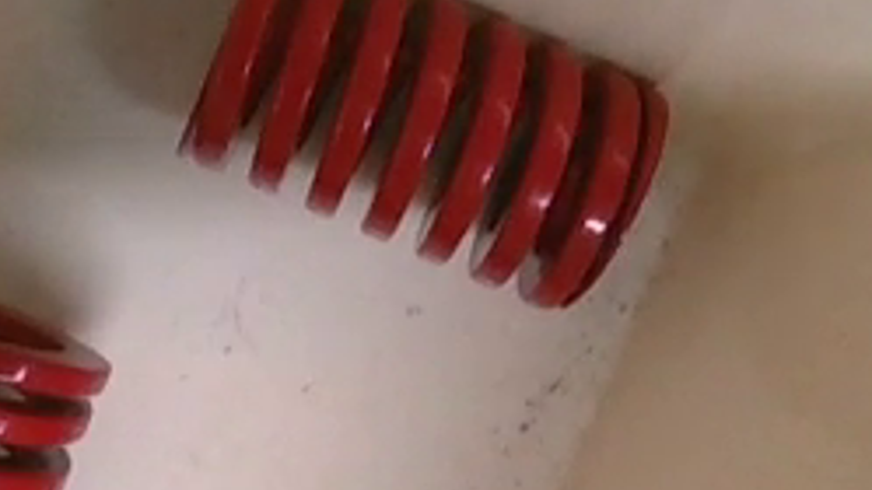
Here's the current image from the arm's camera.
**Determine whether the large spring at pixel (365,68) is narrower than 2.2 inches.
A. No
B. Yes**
B

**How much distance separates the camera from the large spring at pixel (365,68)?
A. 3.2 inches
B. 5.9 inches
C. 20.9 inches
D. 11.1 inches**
B

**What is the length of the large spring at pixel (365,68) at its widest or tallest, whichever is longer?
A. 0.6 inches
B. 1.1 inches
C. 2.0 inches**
C

